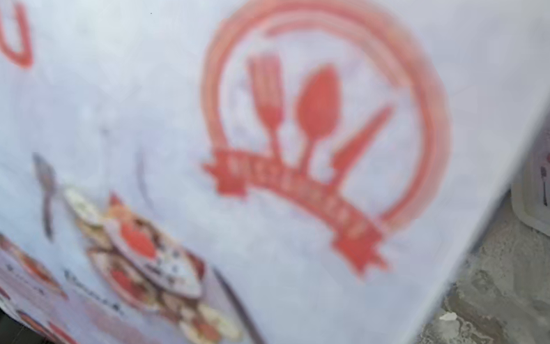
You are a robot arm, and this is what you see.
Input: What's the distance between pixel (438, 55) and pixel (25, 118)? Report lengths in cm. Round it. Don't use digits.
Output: Six centimetres.
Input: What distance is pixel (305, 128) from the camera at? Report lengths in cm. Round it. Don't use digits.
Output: Five centimetres.
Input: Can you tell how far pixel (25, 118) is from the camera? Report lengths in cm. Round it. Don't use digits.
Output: Seven centimetres.
